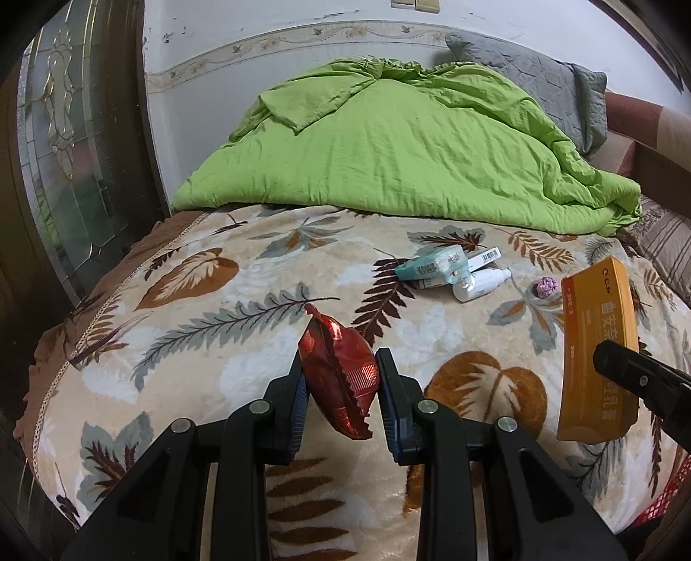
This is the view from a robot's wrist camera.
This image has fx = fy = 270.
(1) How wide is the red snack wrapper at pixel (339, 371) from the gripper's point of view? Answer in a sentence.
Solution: The red snack wrapper at pixel (339, 371) measures 2.8 centimetres across.
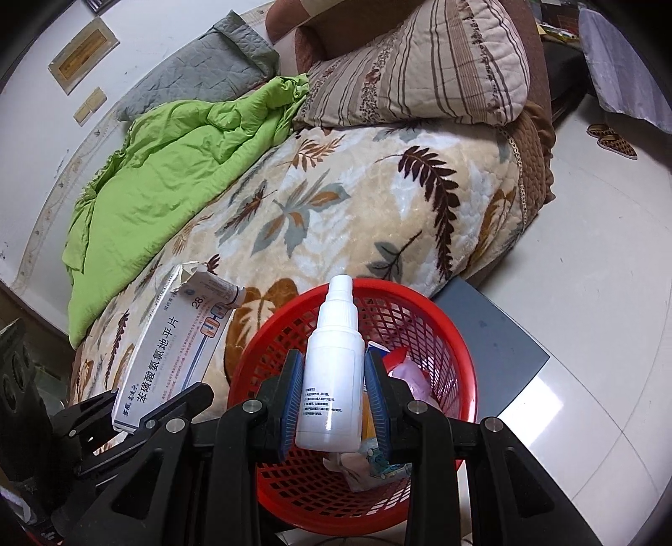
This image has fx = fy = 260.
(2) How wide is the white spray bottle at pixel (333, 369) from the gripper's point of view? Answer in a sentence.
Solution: The white spray bottle at pixel (333, 369) measures 2.8 centimetres across.
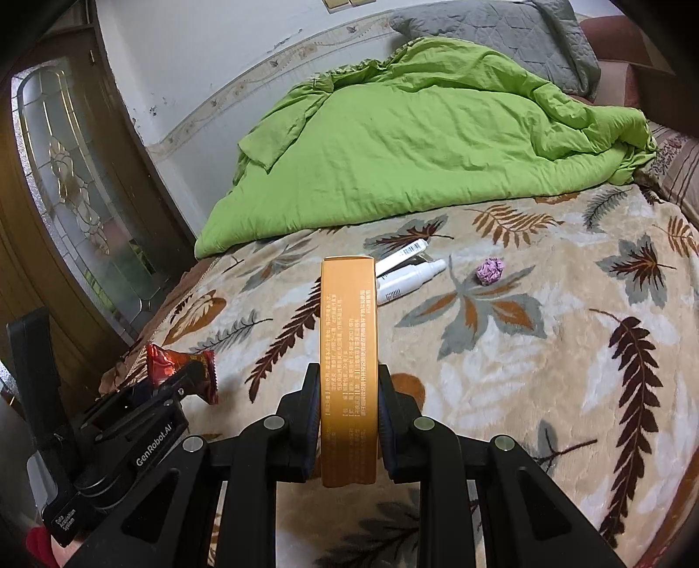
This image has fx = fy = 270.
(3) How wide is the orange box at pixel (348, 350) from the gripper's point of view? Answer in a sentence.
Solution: The orange box at pixel (348, 350) measures 2.3 centimetres across.
